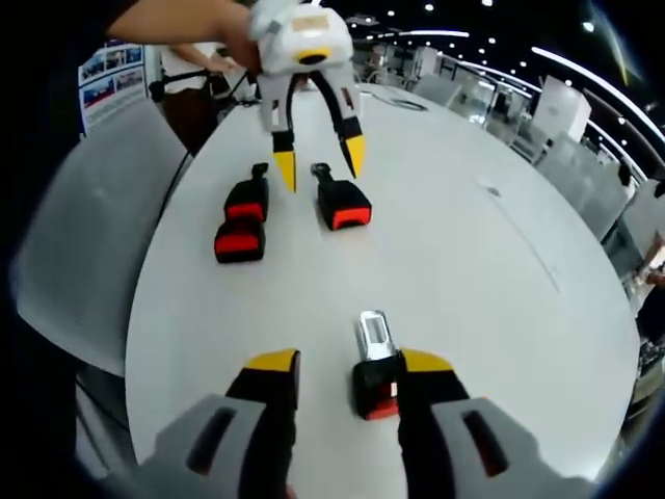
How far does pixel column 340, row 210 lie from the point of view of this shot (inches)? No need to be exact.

9 in

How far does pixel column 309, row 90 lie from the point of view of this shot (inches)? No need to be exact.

35 in

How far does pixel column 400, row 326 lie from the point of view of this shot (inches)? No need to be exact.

7 in

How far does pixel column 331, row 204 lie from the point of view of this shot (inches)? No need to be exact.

9 in

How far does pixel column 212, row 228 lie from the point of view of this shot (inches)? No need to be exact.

10 in

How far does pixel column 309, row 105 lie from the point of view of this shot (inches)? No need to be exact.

26 in

